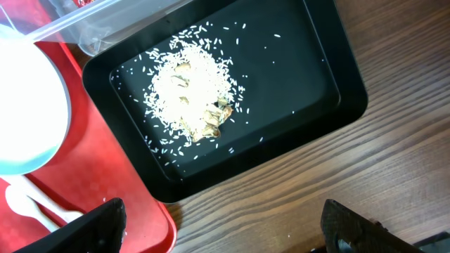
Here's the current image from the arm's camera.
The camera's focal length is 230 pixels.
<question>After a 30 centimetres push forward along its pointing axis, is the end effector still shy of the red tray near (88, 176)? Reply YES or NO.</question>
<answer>NO</answer>
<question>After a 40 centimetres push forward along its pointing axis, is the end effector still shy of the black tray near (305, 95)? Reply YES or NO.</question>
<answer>NO</answer>
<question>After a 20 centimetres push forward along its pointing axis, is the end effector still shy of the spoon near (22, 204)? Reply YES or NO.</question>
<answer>NO</answer>
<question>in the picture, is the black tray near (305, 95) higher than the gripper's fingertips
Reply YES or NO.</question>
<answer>YES</answer>
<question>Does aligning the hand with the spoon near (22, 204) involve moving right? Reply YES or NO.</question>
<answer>NO</answer>
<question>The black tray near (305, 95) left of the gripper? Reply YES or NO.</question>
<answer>NO</answer>
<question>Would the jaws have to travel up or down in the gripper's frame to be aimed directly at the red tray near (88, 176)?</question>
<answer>Down</answer>
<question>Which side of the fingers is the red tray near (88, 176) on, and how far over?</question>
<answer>Left by 18.4 centimetres</answer>
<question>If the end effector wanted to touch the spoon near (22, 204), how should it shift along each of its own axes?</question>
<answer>Left by 28.0 centimetres / down by 16.0 centimetres / forward by 16.7 centimetres</answer>
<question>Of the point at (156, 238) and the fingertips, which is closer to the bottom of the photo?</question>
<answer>The point at (156, 238)</answer>
